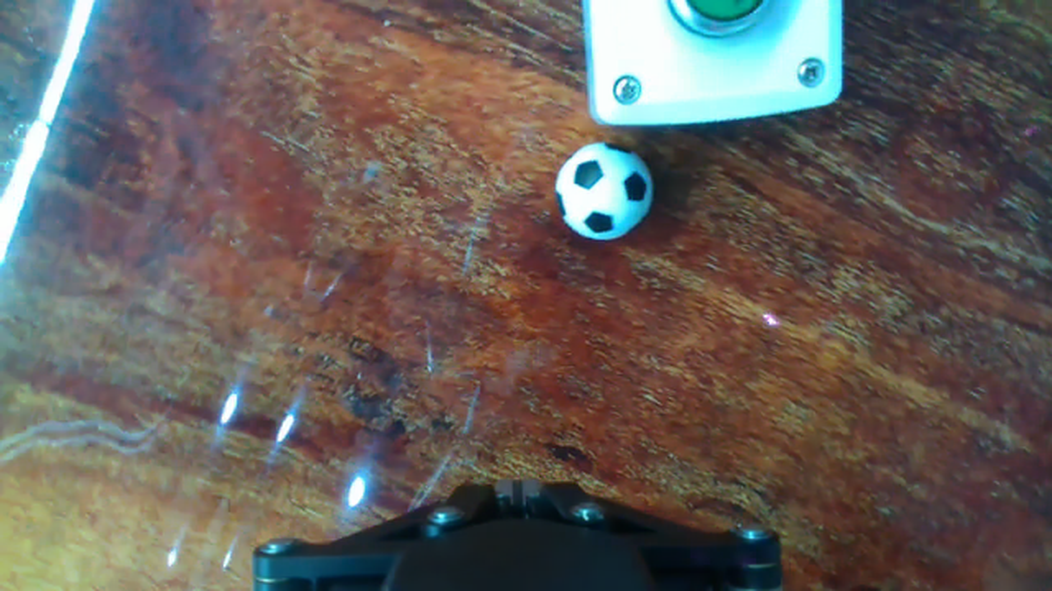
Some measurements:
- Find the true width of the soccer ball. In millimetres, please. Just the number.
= 35
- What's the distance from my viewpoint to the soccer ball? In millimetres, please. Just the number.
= 258
